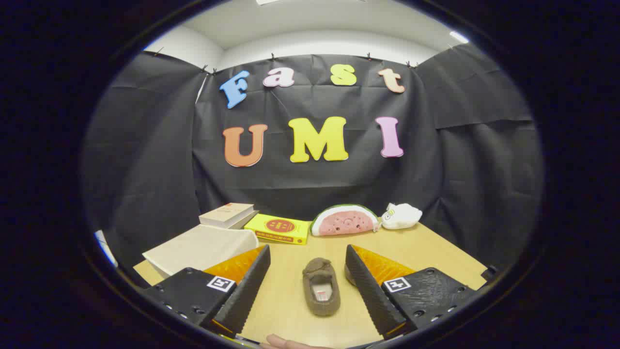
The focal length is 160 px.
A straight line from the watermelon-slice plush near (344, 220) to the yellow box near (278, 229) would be 0.280 metres long.
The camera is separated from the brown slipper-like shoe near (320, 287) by 0.260 metres.
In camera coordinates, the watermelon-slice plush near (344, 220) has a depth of 0.634 metres.
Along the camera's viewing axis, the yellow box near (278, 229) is 0.614 metres out.
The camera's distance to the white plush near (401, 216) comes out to 0.608 metres.
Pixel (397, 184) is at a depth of 0.941 metres.
